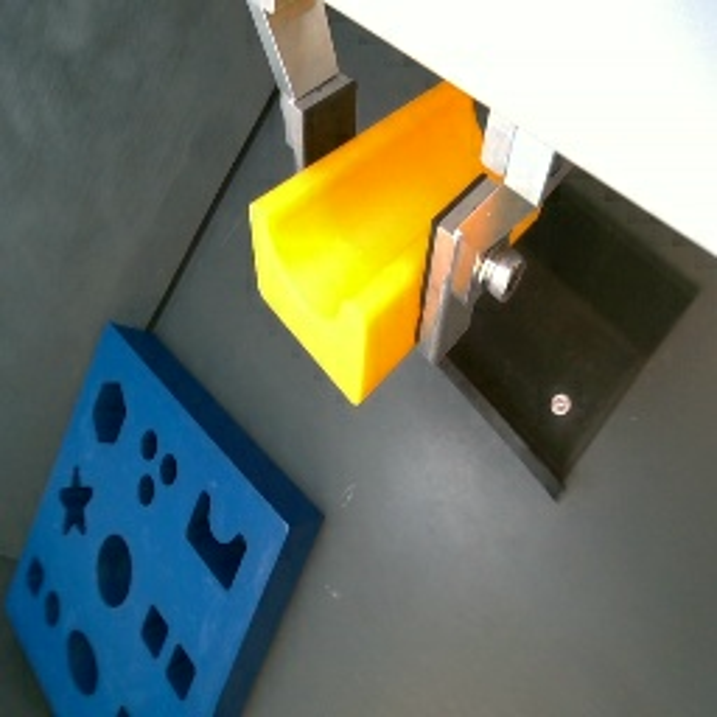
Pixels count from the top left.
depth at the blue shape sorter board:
13.1 inches
